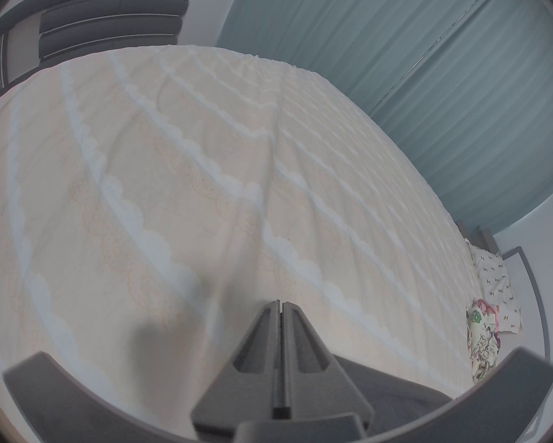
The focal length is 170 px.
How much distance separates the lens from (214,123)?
6.86 inches

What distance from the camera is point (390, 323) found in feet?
0.50

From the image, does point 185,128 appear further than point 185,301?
Yes

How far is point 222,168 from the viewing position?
14.7 centimetres

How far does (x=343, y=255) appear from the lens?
16.5 cm

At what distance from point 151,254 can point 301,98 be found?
0.45 m

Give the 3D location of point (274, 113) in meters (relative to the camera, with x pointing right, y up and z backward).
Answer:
(-0.003, 0.151, -0.218)

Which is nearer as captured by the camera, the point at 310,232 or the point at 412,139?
the point at 310,232

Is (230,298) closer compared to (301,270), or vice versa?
(230,298)

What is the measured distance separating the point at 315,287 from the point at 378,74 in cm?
149.7

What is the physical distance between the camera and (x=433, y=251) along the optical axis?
326 mm

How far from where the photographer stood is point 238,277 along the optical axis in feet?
0.34

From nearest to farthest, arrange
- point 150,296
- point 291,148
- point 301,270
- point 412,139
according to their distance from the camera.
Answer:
point 150,296, point 301,270, point 291,148, point 412,139

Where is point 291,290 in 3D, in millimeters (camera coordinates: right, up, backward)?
(11, -50, -120)

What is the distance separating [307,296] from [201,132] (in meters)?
0.18

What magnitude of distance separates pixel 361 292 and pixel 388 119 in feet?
4.67

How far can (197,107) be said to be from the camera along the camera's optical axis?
0.579 feet

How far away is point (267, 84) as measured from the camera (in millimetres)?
306

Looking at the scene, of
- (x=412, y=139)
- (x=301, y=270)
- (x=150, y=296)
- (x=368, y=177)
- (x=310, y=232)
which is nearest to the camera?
(x=150, y=296)

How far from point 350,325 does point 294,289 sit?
66mm

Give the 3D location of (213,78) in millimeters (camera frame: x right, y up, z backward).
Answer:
(-110, 244, -231)

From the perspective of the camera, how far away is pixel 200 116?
0.17m

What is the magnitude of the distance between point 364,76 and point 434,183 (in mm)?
1011
